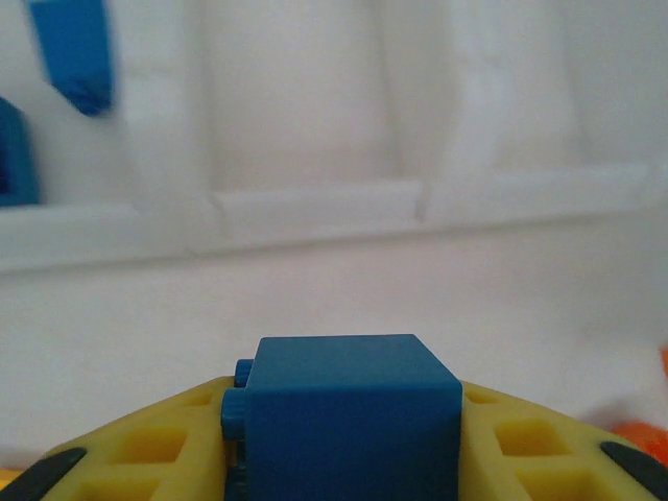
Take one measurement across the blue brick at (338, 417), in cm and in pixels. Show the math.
Actual size: about 4.1 cm
Opposite edges: (235, 417), (460, 417)
Size in the image = 460 - 235 = 225 px
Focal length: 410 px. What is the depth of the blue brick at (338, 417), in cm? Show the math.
Depth = focal length * actual size / size in the image = 410 * 4.1 / 225 = 7.5 cm
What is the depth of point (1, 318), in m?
0.191
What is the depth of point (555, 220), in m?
0.242
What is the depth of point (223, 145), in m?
0.214
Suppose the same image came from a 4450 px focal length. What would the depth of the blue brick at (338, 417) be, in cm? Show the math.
Depth = focal length * actual size / size in the image = 4450 * 4.1 / 225 = 81.1 cm
